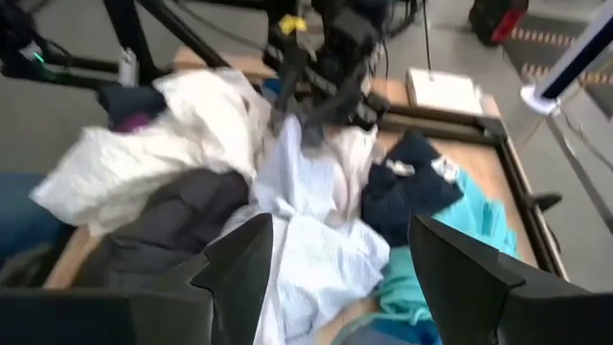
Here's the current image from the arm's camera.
Operator: What depth would a depth sensor at the camera report for the surface at (200, 248)?
Robot: 16.2 inches
Operator: Which object has the greater depth, the surface at (258, 64) or the surface at (377, 232)?
Robot: the surface at (258, 64)
Operator: Who's closer to the camera, the surface at (416, 119) or the surface at (357, 16)?
Robot: the surface at (357, 16)
Operator: The surface at (238, 189) is how far from the camera?
Robot: 16.6 inches
Operator: What is the depth value of the surface at (350, 114)?
Robot: 16.1 inches
